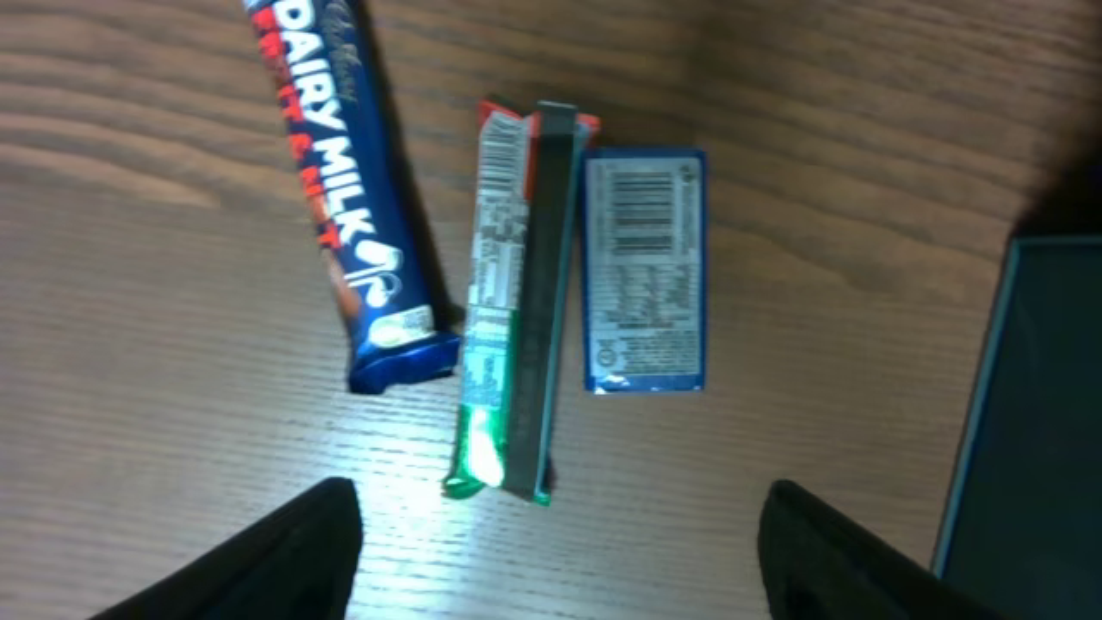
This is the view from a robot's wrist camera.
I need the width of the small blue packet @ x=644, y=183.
That'd be about 1.5in.
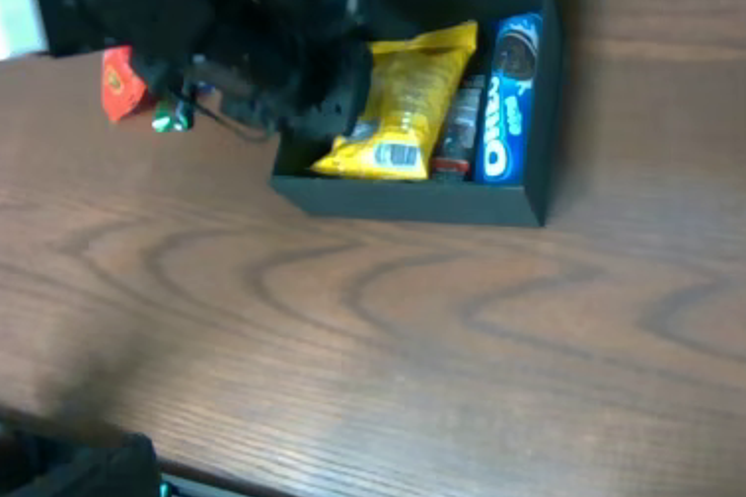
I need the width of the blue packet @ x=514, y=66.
That'd be about 1.4in.
